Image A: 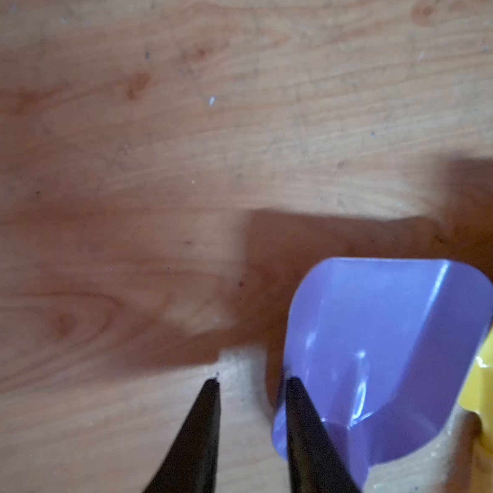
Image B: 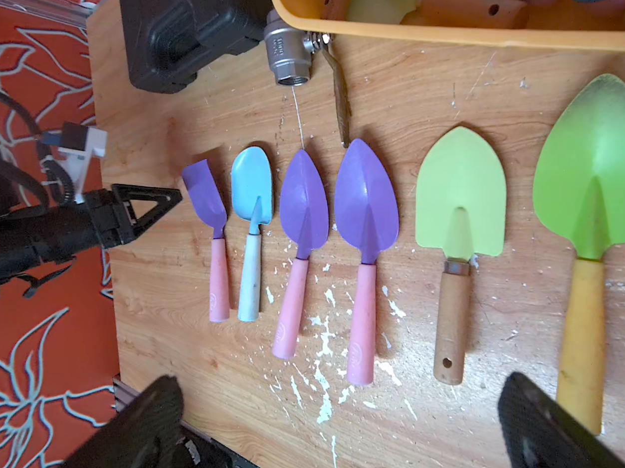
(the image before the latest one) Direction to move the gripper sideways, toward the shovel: right.
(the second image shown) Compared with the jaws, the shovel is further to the right in the image.
